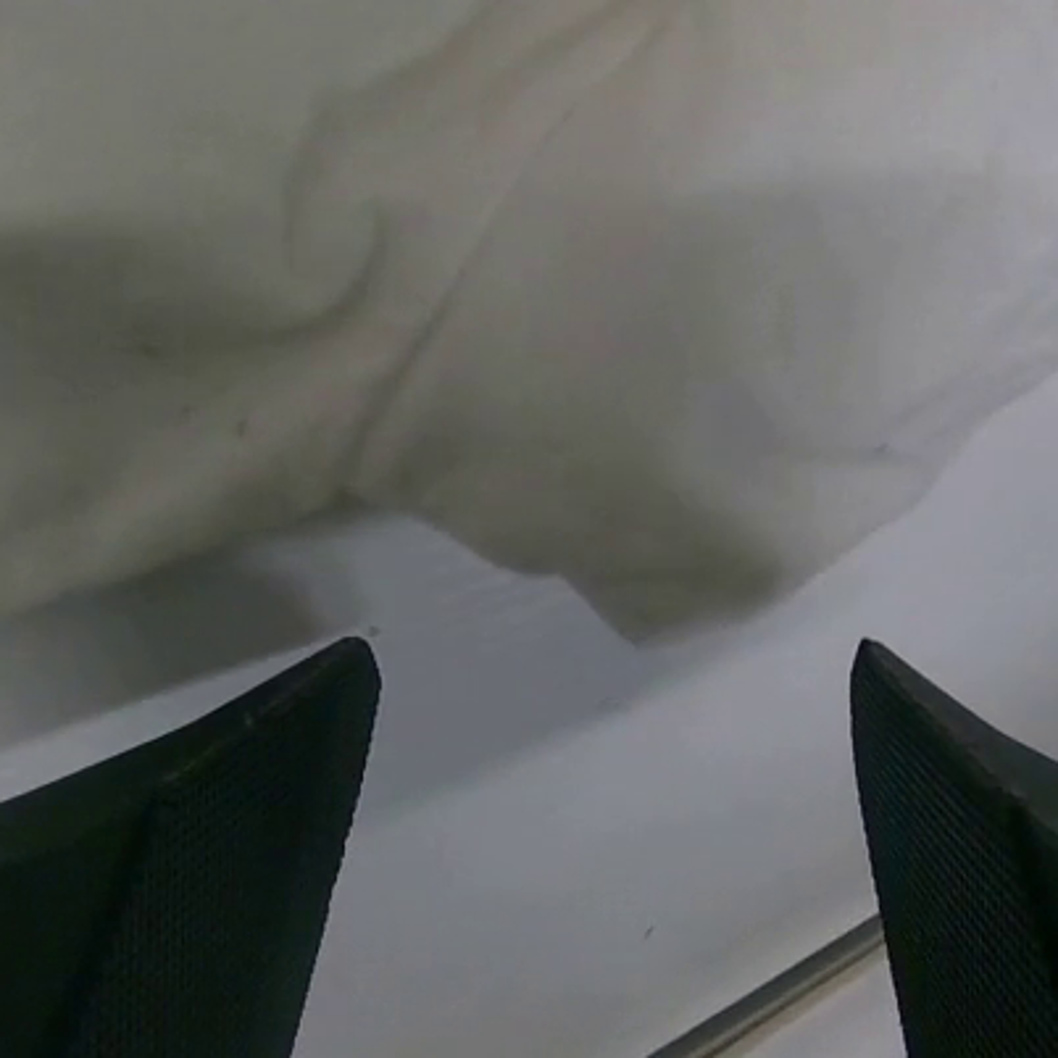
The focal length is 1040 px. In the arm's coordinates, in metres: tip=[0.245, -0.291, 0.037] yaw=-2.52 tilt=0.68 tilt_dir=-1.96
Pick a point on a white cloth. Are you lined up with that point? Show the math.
White cloth: at (614, 240)
Spot straight below the gripper: (518, 573)
Offset right in the picture ≈ 0.017 m
Offset up in the picture ≈ 0.052 m
Picture right, in the arm's axes = (cos(yaw), sin(yaw)) = (cos(-2.52), sin(-2.52)) = (-0.813, -0.582)
Picture up, in the arm's axes = (-sin(yaw), cos(yaw)) = (0.582, -0.813)
Move = offset right × picture right + offset up × picture up = 0.017 × (-0.813, -0.582) + 0.052 × (0.582, -0.813) = (0.016, -0.052) m
Goal = tip + move = (0.245, -0.291) + (0.016, -0.052) = (0.261, -0.343) m
Distance to move = √(0.016² + (-0.052)²) = 0.054 m
Lined up (within 0.02 m)? 0.054 ≥ 0.02, so no
